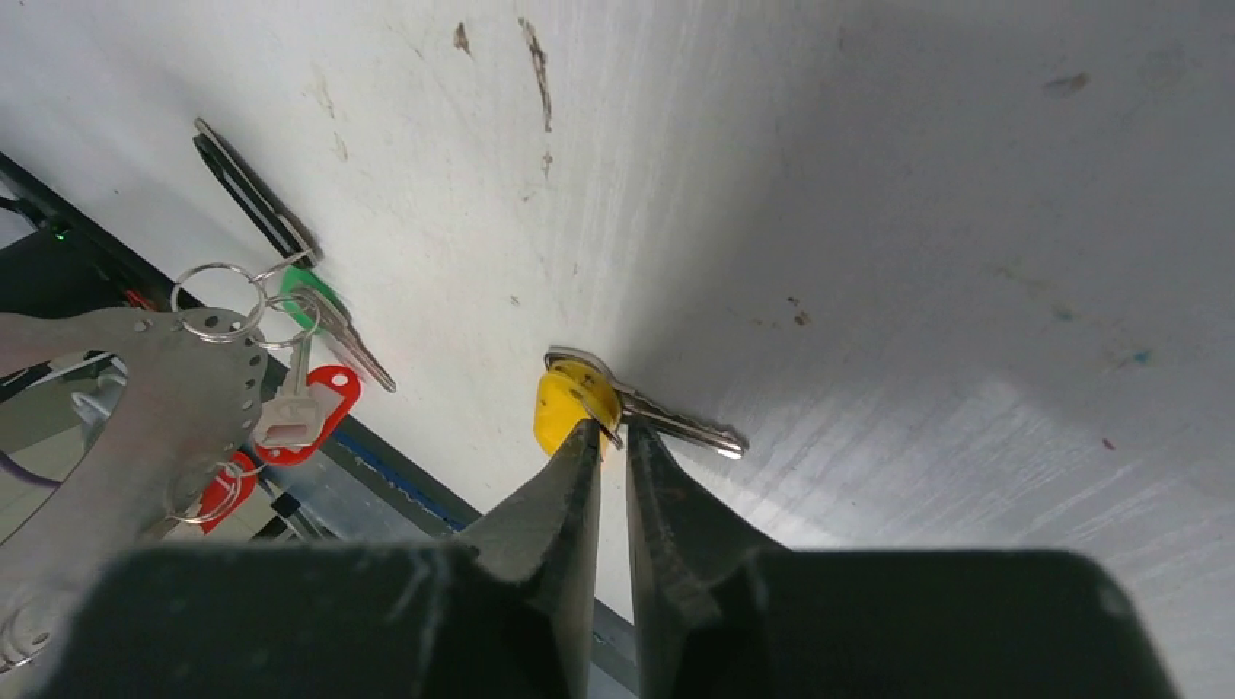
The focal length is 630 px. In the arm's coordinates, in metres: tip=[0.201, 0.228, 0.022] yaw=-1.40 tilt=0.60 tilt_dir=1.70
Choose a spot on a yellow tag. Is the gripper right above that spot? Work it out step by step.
Yellow tag: pixel (577, 396)
Going straight down, the gripper lands at: (625, 414)
Gap right in the image ≈ -0.010 m
Gap up in the image ≈ 0.007 m
Image right, in the arm's axes = (cos(yaw), sin(yaw)) = (cos(-1.40), sin(-1.40)) = (0.170, -0.985)
Image up, in the arm's axes = (-sin(yaw), cos(yaw)) = (0.985, 0.170)
Move = gap right * image right + gap up * image up = -0.010 * (0.170, -0.985) + 0.007 * (0.985, 0.170) = (0.005, 0.011) m
Target = tip + move = (0.201, 0.228) + (0.005, 0.011) = (0.206, 0.239) m
Distance to move = sqrt(0.005^2 + 0.011^2) = 0.012 m
Lined up (within 0.02 m)? 0.012 < 0.02, so yes
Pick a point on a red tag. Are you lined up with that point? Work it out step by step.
Red tag: pixel (332, 382)
Going straight down, the gripper lands at: (625, 414)
Gap right in the image ≈ -0.135 m
Gap up in the image ≈ -0.072 m, after correcting for the viewing angle (in raw pixels, the point is above the landing spot)
Image right, in the arm's axes = (cos(yaw), sin(yaw)) = (cos(-1.40), sin(-1.40)) = (0.170, -0.985)
Image up, in the arm's axes = (-sin(yaw), cos(yaw)) = (0.985, 0.170)
Move = gap right * image right + gap up * image up = -0.135 * (0.170, -0.985) + (-0.072) * (0.985, 0.170) = (-0.094, 0.121) m
Target = tip + move = (0.201, 0.228) + (-0.094, 0.121) = (0.107, 0.349) m
Distance to move = sqrt((-0.094)^2 + 0.121^2) = 0.153 m
Lined up (within 0.02 m)? 0.153 >= 0.02, so no
